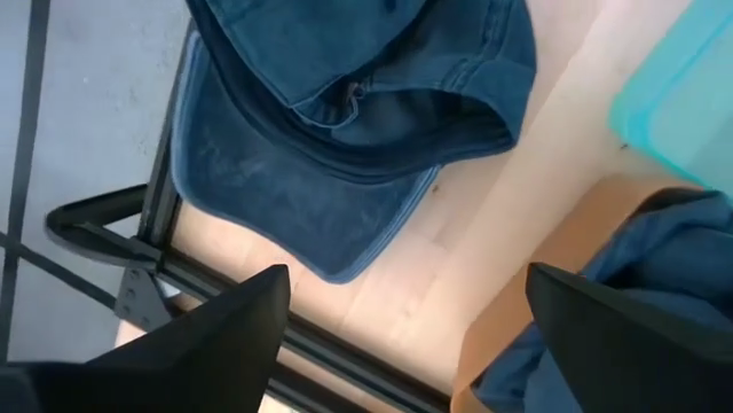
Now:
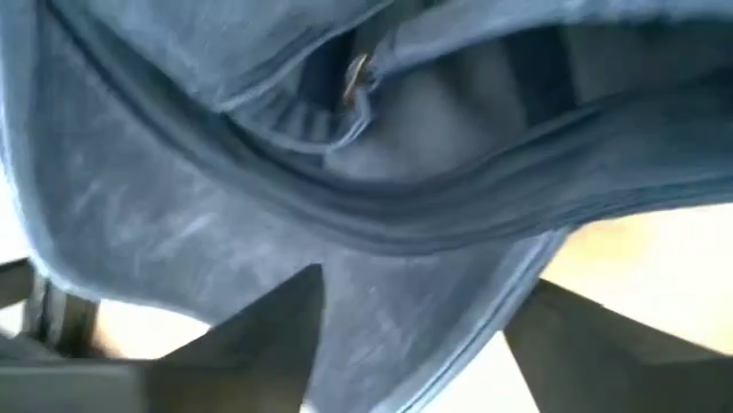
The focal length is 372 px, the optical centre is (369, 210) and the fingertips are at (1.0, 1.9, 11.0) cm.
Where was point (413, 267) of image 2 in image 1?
[377, 189]
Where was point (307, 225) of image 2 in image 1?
[320, 168]
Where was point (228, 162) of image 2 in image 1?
[280, 132]
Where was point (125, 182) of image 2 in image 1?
[224, 142]
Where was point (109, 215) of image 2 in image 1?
[213, 159]
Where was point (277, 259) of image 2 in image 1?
[301, 187]
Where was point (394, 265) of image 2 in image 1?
[368, 189]
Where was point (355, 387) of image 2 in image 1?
[346, 253]
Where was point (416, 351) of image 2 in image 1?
[379, 228]
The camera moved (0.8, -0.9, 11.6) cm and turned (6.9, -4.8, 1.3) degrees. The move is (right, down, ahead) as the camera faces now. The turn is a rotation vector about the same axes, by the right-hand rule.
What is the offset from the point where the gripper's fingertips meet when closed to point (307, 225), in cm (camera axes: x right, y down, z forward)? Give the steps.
In image 1: (320, 168)
Lens distortion: small
With the camera's turn undone = (320, 168) rotated by (-6.9, 4.8, -1.3) degrees = (351, 214)
Shift in x = 351 - 307 = 44 px
Pixels from centre = 351 - 369 = -18 px
Depth = (focal length * move right - pixels from centre * move ahead) / shift = (372 * 0.8 - (-18) * 11.6) / 44 = (297.6 - (-208.8)) / 44 = 506.4 / 44 = 11.5 cm
Right of the camera = (x - centre x) * depth / focal length = (307 - 369) * 11.5 / 372 = -1.9 cm
Down from the camera = (y - centre y) * depth / focal length = (225 - 210) * 11.5 / 372 = 0.5 cm
From the fingertips = (right, down, depth) - fingertips = (-1.9, 0.5, 11.5) - (1.0, 1.9, 11.0) = (-2.9, -1.4, 0.5) cm
Would the fingertips close on that exact spot? maybe
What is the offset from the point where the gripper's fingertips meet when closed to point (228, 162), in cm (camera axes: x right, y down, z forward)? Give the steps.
In image 1: (280, 132)
Lens distortion: small
With the camera's turn undone = (280, 132) rotated by (-6.9, 4.8, -1.3) degrees = (312, 180)
Shift in x = 312 - 228 = 84 px
Pixels from centre = 312 - 369 = -57 px
Depth = (focal length * move right - pixels from centre * move ahead) / shift = (372 * 0.8 - (-57) * 11.6) / 84 = (297.6 - (-661.2)) / 84 = 958.8 / 84 = 11.4 cm
Right of the camera = (x - centre x) * depth / focal length = (228 - 369) * 11.4 / 372 = -4.3 cm
Down from the camera = (y - centre y) * depth / focal length = (162 - 210) * 11.4 / 372 = -1.5 cm
From the fingertips = (right, down, depth) - fingertips = (-4.3, -1.5, 11.4) - (1.0, 1.9, 11.0) = (-5.3, -3.4, 0.4) cm
Would the fingertips close on that exact spot? no
